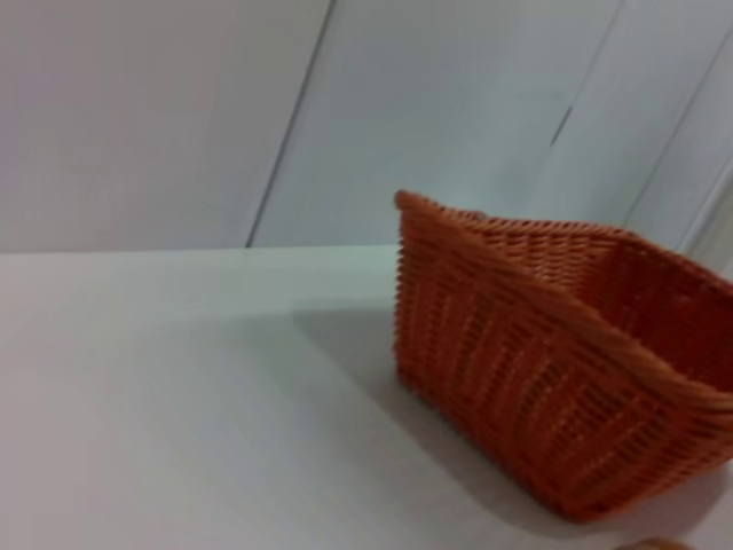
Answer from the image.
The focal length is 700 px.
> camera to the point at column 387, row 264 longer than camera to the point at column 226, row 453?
Yes
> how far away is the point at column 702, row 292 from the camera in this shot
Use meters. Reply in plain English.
About 0.504 m.
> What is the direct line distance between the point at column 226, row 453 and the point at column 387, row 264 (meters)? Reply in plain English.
Approximately 0.315 m.
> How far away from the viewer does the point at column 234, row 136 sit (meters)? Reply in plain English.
0.418 m, roughly.
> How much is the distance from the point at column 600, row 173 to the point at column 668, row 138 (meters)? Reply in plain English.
Roughly 0.187 m in a straight line.
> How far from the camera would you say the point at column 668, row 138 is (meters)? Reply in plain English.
Maybe 0.997 m.
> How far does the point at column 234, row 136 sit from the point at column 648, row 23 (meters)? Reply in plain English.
I'd say 0.536 m.
